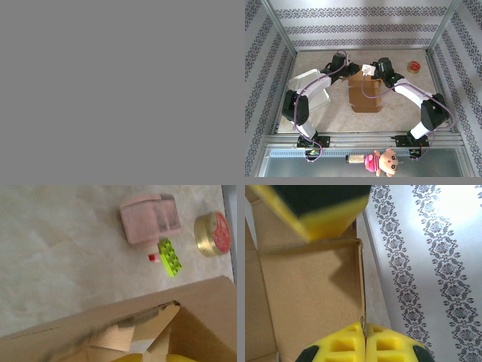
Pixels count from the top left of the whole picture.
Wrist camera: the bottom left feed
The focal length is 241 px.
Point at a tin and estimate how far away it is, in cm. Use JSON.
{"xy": [212, 234], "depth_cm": 49.5}
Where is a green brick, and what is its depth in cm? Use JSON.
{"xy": [169, 257], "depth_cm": 42.2}
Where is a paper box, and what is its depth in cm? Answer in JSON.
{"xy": [217, 330], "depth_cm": 8.8}
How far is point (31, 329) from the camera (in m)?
0.243
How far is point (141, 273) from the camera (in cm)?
37.8
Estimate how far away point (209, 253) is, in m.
0.525
